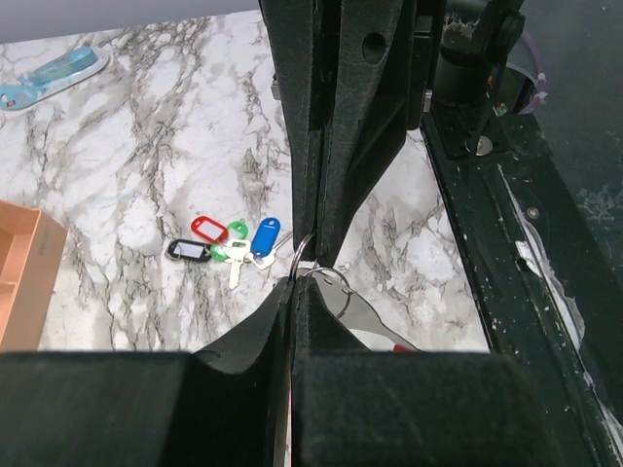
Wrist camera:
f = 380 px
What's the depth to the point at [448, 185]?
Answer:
It's about 41.6 cm away.
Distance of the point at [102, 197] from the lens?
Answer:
The depth is 44.3 cm.
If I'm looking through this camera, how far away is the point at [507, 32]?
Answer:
The depth is 35.1 cm.
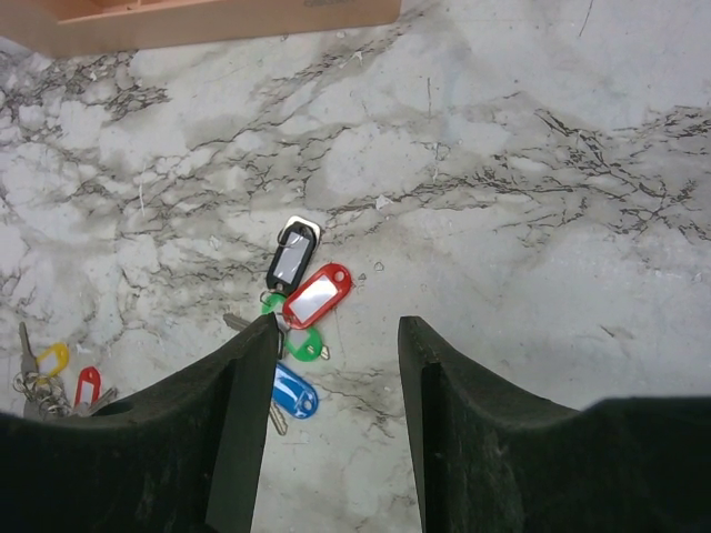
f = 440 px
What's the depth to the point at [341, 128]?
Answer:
It's about 26.3 cm away.
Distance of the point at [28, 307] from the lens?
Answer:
The depth is 37.8 cm.
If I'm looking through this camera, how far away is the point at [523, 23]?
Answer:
The depth is 22.4 cm.
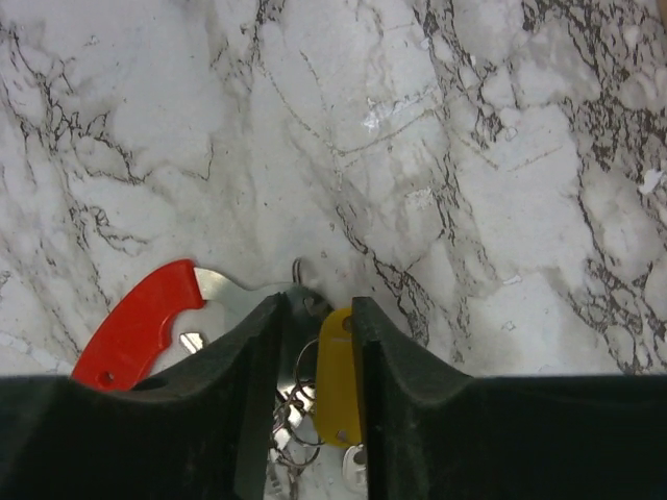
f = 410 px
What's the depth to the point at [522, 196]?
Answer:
It's about 14.5 cm away.
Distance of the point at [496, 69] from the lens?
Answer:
The depth is 14.1 cm.
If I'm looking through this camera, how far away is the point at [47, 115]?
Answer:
The depth is 16.1 cm.
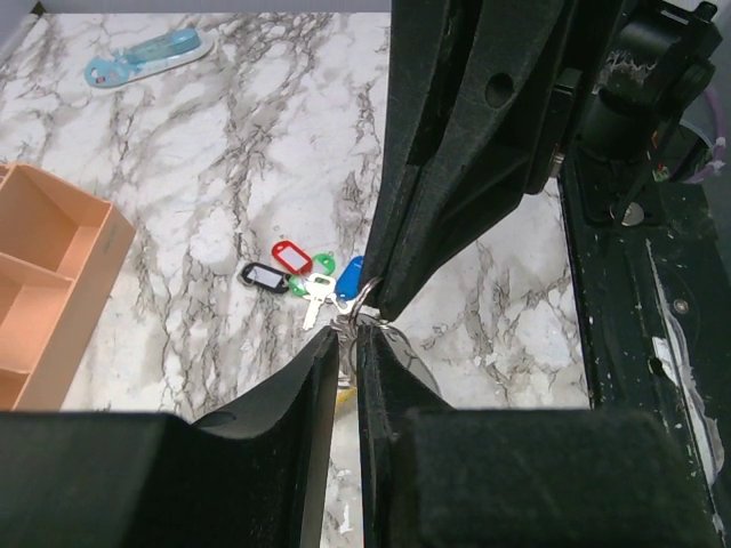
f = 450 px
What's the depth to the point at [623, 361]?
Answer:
It's about 35.2 cm away.
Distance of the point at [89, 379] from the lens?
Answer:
The depth is 36.7 cm.
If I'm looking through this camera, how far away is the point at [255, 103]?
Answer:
The depth is 52.9 cm.
